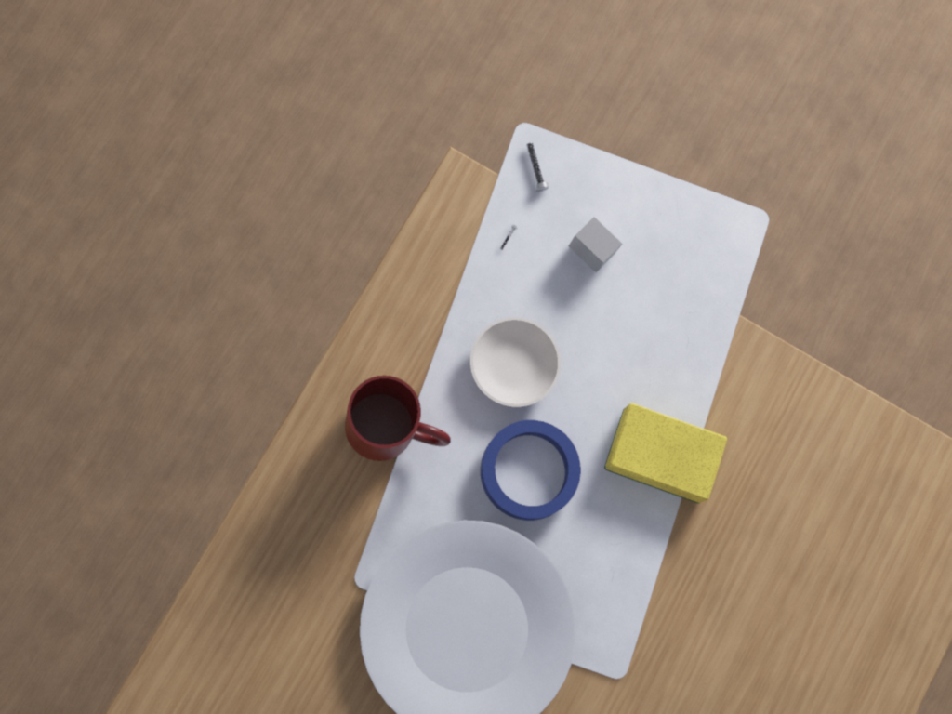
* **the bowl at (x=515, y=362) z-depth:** 1.62 metres
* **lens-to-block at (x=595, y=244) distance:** 1.62 metres
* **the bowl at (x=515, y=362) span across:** 0.09 metres
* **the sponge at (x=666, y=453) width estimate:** 0.08 metres
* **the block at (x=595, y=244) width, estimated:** 0.04 metres
